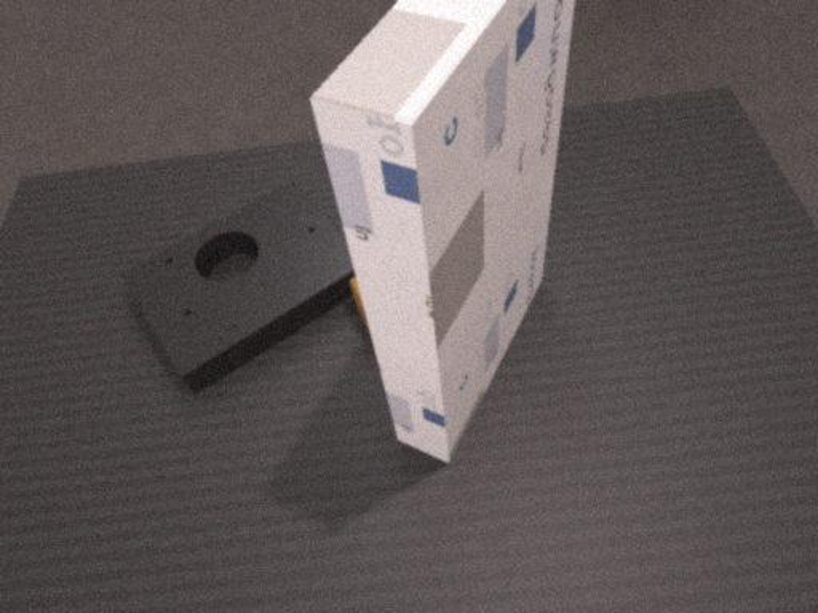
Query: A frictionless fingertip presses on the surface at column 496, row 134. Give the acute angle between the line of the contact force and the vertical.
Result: Approx. 90°.
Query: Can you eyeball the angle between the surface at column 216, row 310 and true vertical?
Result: Approx. 90°.
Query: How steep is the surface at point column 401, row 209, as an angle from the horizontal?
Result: Approx. 90°.
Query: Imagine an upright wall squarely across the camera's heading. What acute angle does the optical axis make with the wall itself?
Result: Approx. 36°.
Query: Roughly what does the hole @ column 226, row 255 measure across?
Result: Approx. 1.5 inches.
